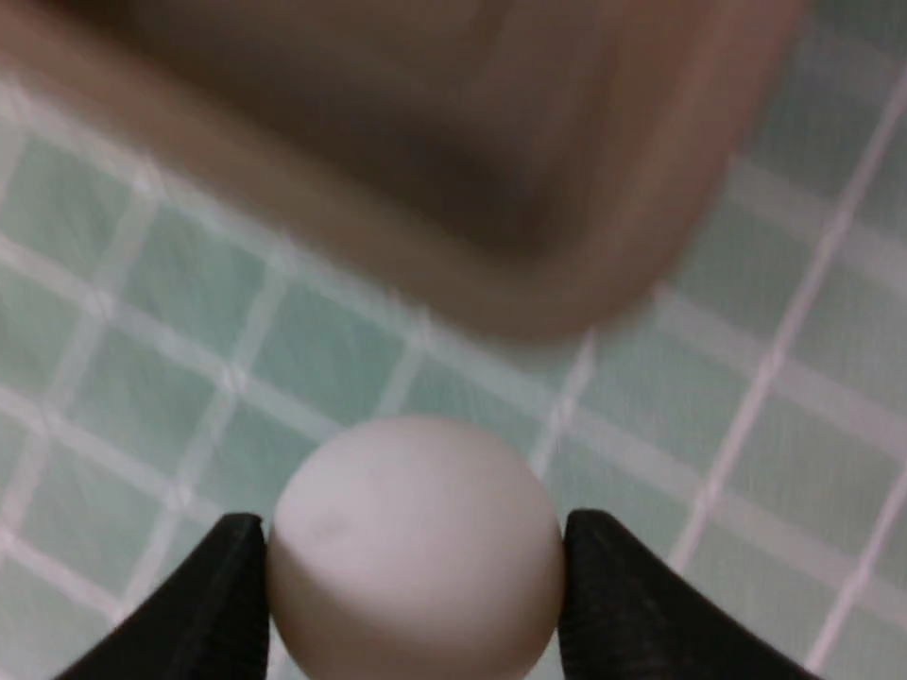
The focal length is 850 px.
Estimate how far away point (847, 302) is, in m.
0.255
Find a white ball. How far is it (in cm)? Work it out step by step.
Position in the image: (414, 558)
Endpoints: (268, 548), (561, 548)
Apparent span = 561 - 268 = 293 px
Real span: about 3.7 cm
Depth = focal length * real span / apparent span = 850 * 3.7 / 293 = 10.7 cm
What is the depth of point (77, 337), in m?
0.282
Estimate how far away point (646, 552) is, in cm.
9.9
